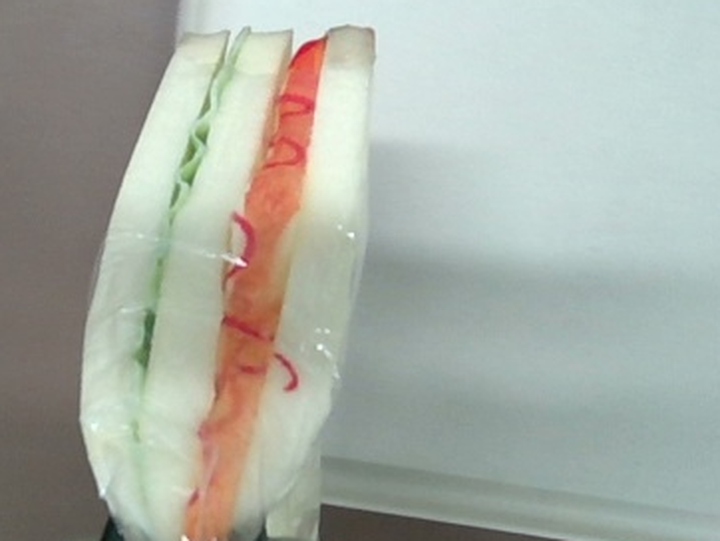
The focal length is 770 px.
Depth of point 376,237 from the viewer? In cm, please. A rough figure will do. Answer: 34 centimeters
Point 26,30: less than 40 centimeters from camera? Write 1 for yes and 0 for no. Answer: 1
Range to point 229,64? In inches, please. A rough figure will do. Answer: 7 inches
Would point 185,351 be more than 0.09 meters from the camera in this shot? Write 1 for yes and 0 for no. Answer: 1
